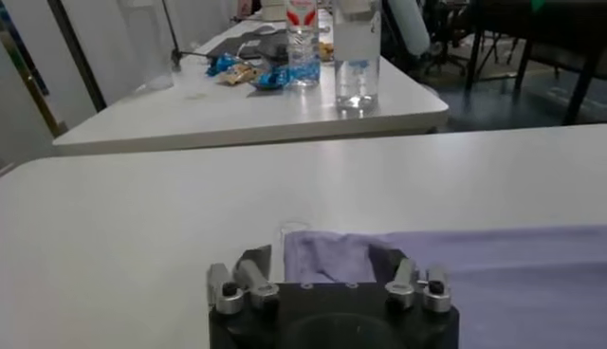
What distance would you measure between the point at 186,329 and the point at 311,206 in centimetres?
13.6

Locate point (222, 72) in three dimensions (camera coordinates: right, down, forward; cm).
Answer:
(-17.9, -23.4, 68.3)

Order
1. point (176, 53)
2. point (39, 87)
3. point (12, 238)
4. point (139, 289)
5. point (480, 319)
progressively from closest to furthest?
point (480, 319) < point (139, 289) < point (12, 238) < point (39, 87) < point (176, 53)

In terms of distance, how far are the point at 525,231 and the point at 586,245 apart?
0.116 feet

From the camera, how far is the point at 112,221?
0.282 metres

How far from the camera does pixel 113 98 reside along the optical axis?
1.769 metres

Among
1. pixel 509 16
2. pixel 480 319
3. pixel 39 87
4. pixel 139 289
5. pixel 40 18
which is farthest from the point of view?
pixel 509 16

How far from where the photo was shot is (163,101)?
1.970ft

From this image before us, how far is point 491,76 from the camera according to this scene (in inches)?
121.59

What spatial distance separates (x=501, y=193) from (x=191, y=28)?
3.382 meters

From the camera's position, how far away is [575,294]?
0.183 meters

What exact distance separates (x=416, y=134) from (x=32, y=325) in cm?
44.7

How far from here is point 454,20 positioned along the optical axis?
291.6 centimetres

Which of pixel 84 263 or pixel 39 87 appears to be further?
pixel 39 87

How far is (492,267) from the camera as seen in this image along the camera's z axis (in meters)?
0.205

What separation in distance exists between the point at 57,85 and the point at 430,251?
1.769m

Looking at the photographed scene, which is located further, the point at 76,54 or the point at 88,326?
the point at 76,54

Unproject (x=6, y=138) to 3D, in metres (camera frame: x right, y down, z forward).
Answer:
(-0.501, -0.068, 0.522)

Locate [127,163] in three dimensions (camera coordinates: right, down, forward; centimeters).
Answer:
(-21.3, -1.9, 37.6)

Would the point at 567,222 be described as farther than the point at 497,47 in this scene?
No

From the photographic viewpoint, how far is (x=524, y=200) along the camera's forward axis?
0.260 m

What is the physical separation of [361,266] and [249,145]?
10.62 inches

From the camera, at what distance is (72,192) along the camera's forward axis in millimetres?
330
